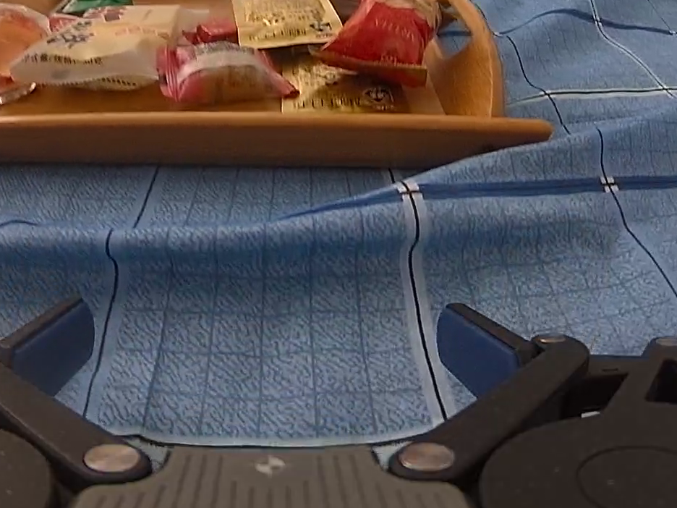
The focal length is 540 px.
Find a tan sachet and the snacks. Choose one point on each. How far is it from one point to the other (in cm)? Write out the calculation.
Tan sachet: pixel (283, 9), depth ≈ 33.4 cm
Snacks: pixel (199, 53), depth ≈ 27.4 cm
Offset across the image ≈ 6.1 cm
Depth offset = 33.4 - 27.4 = 6.0 cm
Straight-line distance = √(offset across the image² + depth offset²) = √(6.1² + 6.0²) = 8.6 cm
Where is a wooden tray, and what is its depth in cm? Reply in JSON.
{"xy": [199, 145], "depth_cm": 24.1}
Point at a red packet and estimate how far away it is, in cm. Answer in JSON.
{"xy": [384, 31], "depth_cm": 26.8}
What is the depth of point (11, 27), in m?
0.292
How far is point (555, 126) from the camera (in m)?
0.267
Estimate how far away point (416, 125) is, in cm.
22.9
